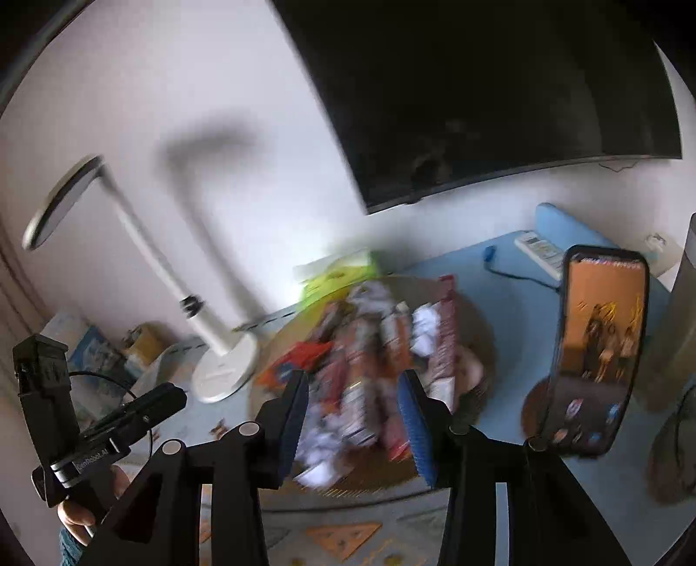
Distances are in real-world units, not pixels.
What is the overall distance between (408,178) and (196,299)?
38.9 cm

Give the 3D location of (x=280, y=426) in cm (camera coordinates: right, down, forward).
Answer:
(-2.2, 3.9, 7.8)

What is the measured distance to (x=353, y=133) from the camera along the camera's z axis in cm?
26.8

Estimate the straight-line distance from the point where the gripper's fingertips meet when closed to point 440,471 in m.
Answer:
0.070

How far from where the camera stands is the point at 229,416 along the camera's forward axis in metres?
0.357

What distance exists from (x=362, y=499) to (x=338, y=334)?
18.5cm

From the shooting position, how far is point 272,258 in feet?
1.555

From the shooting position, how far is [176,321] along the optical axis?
54.4 cm

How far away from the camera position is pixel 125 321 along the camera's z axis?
1.746 feet

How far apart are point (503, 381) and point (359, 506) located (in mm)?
199

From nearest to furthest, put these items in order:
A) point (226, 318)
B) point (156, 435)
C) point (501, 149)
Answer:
1. point (501, 149)
2. point (156, 435)
3. point (226, 318)

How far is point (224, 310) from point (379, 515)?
1.550ft

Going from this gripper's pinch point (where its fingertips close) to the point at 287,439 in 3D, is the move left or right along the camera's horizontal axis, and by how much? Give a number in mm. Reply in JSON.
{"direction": "left", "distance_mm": 21}

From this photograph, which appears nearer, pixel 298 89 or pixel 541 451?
pixel 541 451

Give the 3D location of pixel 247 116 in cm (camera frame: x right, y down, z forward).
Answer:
(-16.3, -30.2, 32.8)

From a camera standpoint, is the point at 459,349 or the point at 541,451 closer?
the point at 541,451

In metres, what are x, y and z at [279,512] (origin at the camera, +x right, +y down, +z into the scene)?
(-0.077, 0.226, 0.224)

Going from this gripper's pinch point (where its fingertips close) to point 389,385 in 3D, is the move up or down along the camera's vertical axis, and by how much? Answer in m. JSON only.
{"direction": "down", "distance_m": 0.034}

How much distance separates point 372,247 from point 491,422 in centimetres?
34.5

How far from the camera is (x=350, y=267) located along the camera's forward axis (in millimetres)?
425

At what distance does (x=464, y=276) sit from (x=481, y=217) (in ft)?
0.457

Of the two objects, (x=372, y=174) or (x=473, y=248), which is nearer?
(x=372, y=174)

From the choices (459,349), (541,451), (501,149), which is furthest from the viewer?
(501,149)

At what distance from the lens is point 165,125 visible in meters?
0.294

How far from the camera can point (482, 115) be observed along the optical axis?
0.262 m

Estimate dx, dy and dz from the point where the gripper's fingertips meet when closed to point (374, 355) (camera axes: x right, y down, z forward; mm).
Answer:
(24, 12, 134)

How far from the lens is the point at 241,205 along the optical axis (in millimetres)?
413
